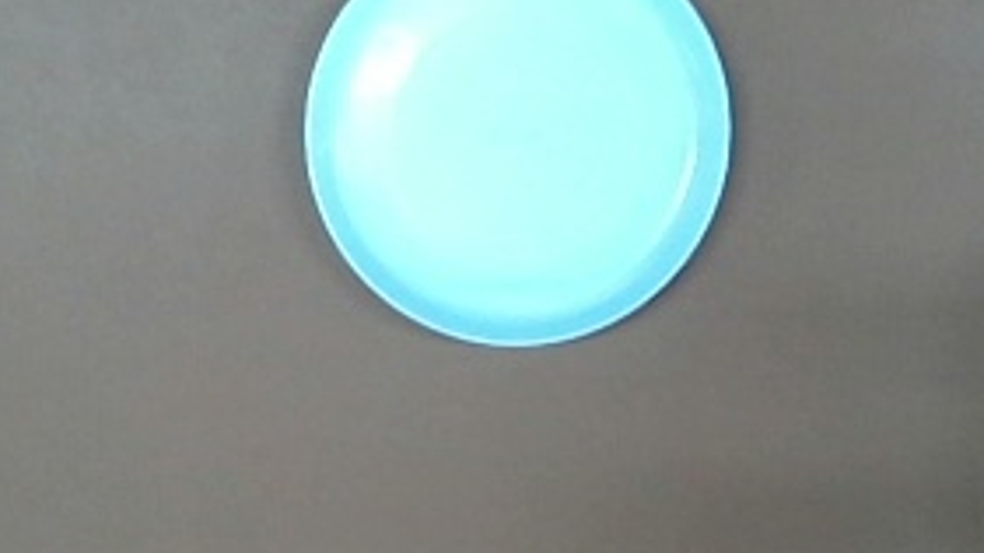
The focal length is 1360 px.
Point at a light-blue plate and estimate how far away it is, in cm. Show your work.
Location: (520, 124)
Opposite edges: (306, 131), (730, 131)
Apparent size = 730 - 306 = 424 px
Real size ≈ 18.6 cm
Distance = focal length × real size / apparent size = 1360 × 18.6 / 424 = 59.7 cm
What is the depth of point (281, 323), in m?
0.631
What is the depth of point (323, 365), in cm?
63.4
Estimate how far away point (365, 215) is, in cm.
61.0
